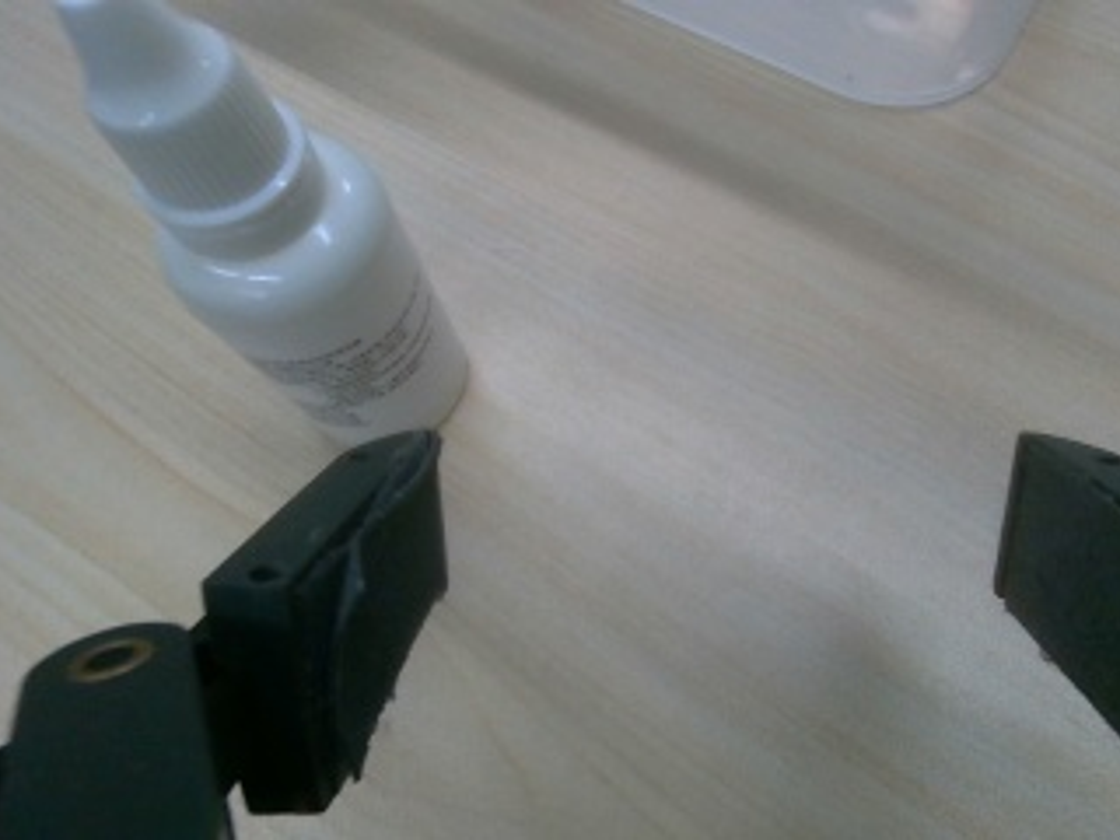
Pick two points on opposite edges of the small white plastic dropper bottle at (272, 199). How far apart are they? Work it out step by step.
Real size ≈ 2.5 cm
Endpoints: (164, 254), (358, 157)
Size in the image = √((358 - 164)² + (254 - 157)²) = 217 px
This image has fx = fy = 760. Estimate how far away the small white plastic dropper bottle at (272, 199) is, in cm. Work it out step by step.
Distance from the camera = focal length × real size / size in the image = 760 × 2.5 / 217 = 8.8 cm
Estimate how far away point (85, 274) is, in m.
0.156
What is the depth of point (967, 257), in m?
0.149
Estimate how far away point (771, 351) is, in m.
0.143
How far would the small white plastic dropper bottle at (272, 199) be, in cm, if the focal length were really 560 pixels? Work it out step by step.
Distance from the camera = focal length × real size / size in the image = 560 × 2.5 / 217 = 6.5 cm
